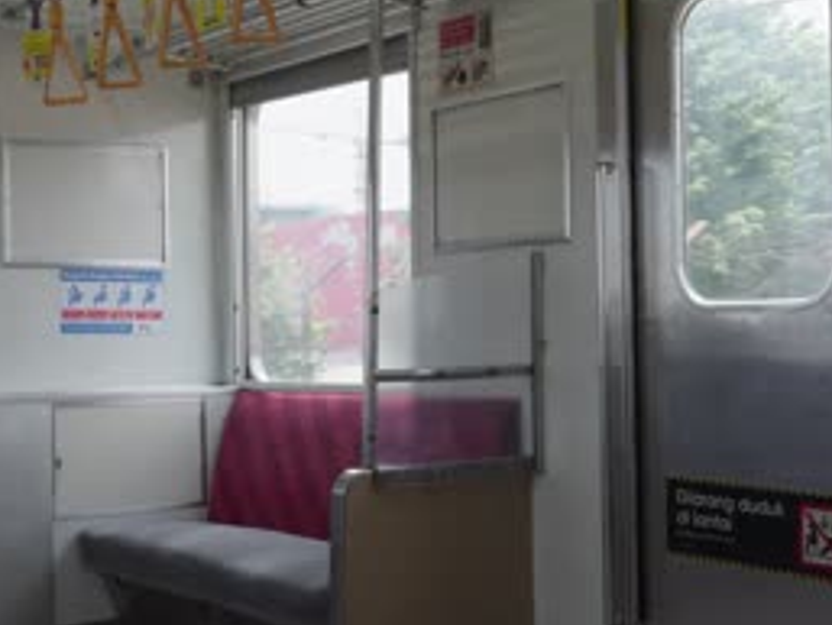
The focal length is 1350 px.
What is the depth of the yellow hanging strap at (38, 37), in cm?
512.1
